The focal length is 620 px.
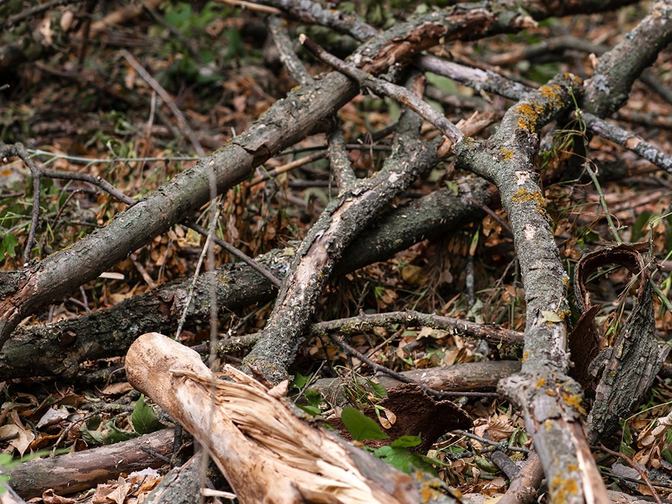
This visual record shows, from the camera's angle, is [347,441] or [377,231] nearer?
[347,441]

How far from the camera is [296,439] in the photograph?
1.74 m

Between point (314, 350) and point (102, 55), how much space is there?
12.4 feet

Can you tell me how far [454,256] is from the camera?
340 cm

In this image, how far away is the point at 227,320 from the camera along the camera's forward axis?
304cm

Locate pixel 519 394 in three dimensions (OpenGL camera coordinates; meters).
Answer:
(0.50, -0.39, -1.72)

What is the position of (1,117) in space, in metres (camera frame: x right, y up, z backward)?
(-2.50, 1.01, -4.64)

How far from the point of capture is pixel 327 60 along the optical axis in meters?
3.47

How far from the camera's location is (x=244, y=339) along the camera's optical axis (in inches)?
103

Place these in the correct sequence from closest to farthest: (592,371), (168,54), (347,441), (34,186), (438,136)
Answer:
(347,441) → (592,371) → (34,186) → (438,136) → (168,54)

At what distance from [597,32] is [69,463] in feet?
22.3

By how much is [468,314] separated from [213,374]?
1.52m

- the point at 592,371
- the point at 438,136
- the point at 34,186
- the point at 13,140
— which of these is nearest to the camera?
the point at 592,371

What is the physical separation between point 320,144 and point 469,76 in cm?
131

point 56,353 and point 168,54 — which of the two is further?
point 168,54

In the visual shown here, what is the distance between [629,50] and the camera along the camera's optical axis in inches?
143

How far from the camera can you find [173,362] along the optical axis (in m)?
2.14

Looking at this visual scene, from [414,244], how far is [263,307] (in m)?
0.91

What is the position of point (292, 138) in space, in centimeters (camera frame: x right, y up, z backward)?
(-22, 58, -316)

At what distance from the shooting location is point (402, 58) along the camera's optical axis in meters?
3.63

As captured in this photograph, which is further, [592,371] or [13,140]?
[13,140]

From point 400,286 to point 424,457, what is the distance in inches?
60.4

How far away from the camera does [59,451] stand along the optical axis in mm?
2296
